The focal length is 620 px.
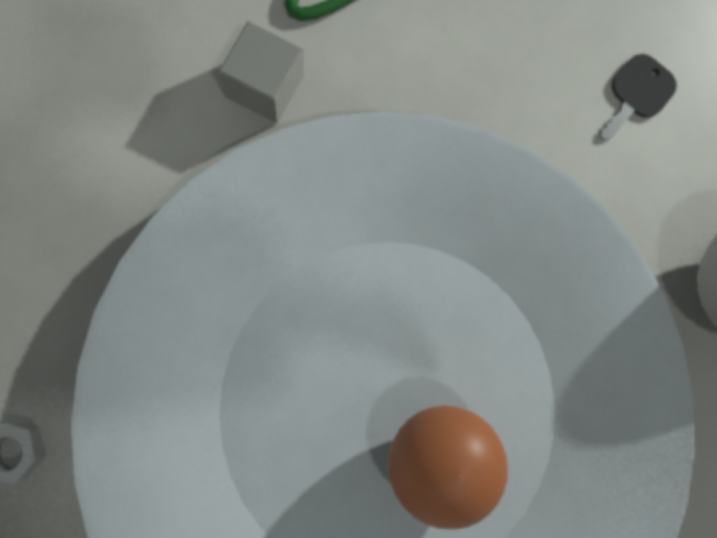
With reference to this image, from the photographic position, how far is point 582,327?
252 mm

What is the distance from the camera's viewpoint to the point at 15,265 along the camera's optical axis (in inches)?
9.70

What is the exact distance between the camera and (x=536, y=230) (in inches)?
9.99

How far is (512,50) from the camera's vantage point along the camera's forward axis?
0.279 meters

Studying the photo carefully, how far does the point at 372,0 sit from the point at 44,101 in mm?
146

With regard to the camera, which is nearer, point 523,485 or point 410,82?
point 523,485

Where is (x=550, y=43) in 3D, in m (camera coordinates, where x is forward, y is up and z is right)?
(0.281, 0.101, 0.087)

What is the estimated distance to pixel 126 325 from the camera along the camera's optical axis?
0.230m

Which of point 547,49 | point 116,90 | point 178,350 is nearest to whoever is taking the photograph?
point 178,350

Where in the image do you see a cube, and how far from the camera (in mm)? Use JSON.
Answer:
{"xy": [262, 72], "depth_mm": 242}

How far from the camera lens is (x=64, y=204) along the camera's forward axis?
0.826 feet

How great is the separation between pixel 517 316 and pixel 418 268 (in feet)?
0.149

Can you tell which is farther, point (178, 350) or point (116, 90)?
point (116, 90)

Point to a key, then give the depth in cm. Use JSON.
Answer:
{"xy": [640, 91], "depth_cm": 27.8}

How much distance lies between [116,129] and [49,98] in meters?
0.030

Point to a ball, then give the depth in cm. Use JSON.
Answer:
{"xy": [447, 467], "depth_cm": 20.3}

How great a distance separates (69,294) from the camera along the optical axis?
246mm

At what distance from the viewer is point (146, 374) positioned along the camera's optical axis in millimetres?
232

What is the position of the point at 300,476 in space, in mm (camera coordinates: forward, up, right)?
(239, -80, -23)

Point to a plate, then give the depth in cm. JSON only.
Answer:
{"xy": [363, 330], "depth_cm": 25.0}

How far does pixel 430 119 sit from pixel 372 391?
4.37 inches
